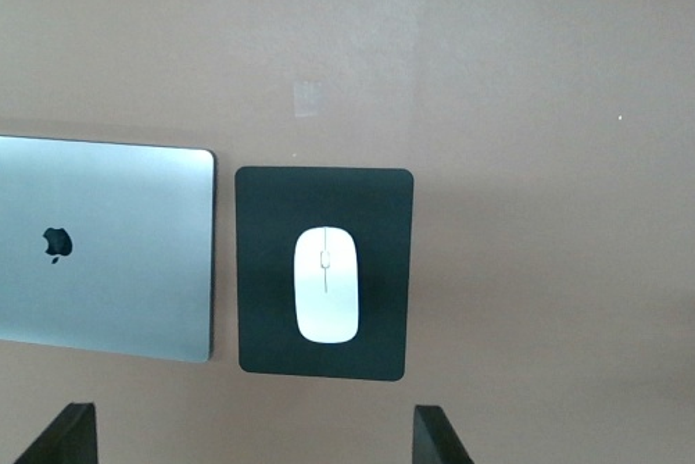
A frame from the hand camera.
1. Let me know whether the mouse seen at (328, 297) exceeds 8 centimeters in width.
nope
